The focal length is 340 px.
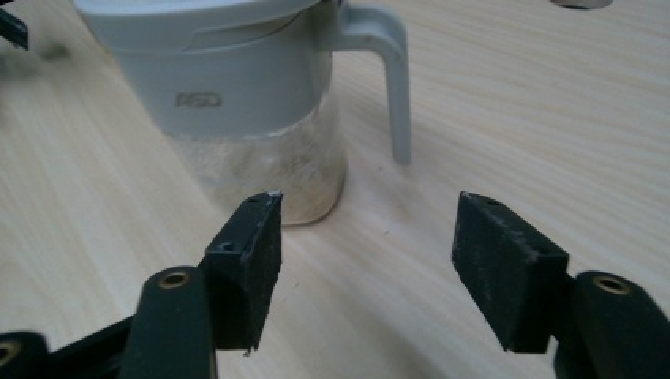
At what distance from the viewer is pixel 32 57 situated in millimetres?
344

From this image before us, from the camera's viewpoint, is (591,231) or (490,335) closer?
(490,335)

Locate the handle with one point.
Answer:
(394, 75)

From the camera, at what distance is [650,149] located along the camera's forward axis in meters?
0.188

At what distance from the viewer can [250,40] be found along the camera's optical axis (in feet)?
0.340

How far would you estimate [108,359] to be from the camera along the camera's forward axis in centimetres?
6.3

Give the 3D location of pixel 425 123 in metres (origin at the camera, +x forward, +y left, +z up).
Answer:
(0.221, -0.059, 0.042)

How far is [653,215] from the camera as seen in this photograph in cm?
16.4

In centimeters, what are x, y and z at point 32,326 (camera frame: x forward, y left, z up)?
(16.5, 14.6, -6.6)

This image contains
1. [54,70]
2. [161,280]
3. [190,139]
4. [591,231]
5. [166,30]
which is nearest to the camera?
[161,280]

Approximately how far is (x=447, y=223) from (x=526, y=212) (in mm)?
40

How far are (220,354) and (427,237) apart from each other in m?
0.109

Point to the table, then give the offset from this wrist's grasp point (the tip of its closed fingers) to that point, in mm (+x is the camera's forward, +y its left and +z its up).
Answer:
(553,119), offset (98, -126, 50)

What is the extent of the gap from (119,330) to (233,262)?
0.024 m

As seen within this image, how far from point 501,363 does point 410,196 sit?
0.286ft

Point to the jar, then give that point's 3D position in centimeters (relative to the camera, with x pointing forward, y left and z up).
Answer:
[252, 95], at (11.9, 2.9, 3.3)

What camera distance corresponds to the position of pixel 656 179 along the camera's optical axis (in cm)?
17.6

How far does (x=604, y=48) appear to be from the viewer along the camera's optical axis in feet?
0.816

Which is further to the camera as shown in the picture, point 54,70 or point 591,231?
point 54,70

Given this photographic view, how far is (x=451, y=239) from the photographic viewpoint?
0.169 metres
